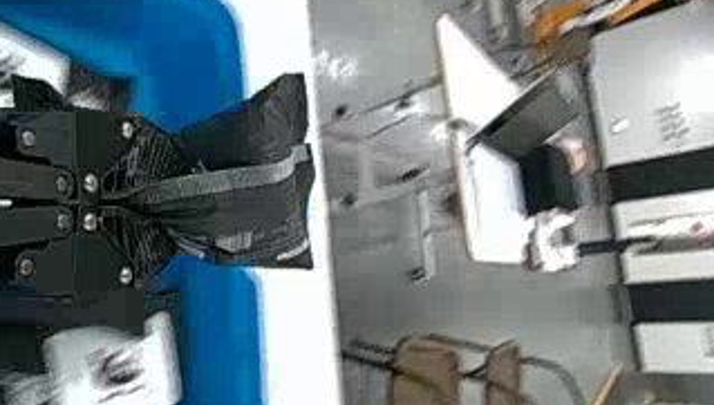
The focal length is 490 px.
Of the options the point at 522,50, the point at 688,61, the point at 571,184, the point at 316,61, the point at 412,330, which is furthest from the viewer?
the point at 688,61

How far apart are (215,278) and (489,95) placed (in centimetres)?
122.1

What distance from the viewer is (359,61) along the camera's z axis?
2.266 metres

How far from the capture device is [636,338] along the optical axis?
759.4 cm

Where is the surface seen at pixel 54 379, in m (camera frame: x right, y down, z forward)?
(-0.156, 0.091, 0.243)

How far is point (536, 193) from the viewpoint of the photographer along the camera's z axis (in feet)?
4.589

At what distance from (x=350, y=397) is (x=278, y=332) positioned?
1427mm

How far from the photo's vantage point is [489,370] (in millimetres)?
1753

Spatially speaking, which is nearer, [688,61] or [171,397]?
[171,397]

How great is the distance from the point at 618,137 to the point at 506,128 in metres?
7.216

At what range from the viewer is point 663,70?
7.031m

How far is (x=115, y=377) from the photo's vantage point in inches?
10.52

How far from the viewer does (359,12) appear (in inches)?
92.66

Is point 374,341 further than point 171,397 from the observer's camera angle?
Yes

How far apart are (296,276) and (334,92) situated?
5.399ft

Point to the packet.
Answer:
[254,202]

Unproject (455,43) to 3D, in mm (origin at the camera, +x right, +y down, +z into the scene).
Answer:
(248, -405, 1242)

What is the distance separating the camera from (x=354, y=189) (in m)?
2.007
